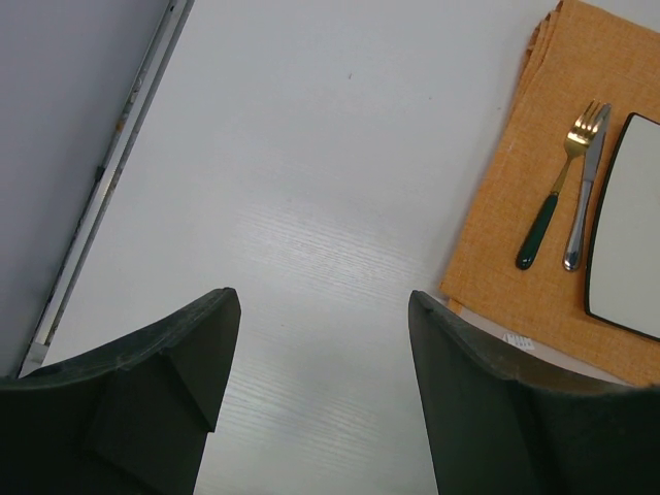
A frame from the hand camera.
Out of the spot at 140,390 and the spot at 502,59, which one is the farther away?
the spot at 502,59
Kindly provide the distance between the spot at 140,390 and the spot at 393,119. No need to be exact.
approx. 404 mm
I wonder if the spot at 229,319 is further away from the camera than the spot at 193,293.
nope
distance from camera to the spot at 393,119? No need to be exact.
approx. 430 mm
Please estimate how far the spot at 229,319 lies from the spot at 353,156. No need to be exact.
approx. 317 mm
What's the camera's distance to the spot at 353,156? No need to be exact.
approx. 425 mm
